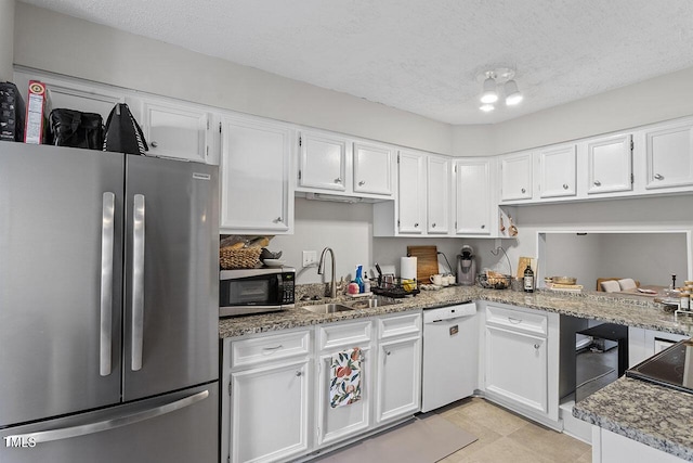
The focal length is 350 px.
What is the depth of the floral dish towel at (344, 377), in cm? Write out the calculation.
Opposite edges: (348, 349), (344, 405)
Actual span ≈ 36.3 cm
Span in the image = √((348 - 344)² + (405 - 349)²) = 56 px
Depth = focal length × actual span / span in the image = 350 × 36.3 / 56 = 226.9 cm
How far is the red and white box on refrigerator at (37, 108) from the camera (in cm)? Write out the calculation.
Opposite edges: (37, 80), (33, 144)
Actual span ≈ 27.2 cm
Span in the image = √((37 - 33)² + (144 - 80)²) = 64 px
Depth = focal length × actual span / span in the image = 350 × 27.2 / 64 = 148.8 cm
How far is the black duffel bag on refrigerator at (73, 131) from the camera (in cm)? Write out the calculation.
Opposite edges: (49, 128), (104, 128)
Actual span ≈ 25.0 cm
Span in the image = 104 - 49 = 55 px
Depth = focal length × actual span / span in the image = 350 × 25.0 / 55 = 159.1 cm
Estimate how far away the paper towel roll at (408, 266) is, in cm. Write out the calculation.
Opposite edges: (408, 256), (408, 279)
Actual span ≈ 21.5 cm
Span in the image = 279 - 256 = 23 px
Depth = focal length × actual span / span in the image = 350 × 21.5 / 23 = 327.2 cm
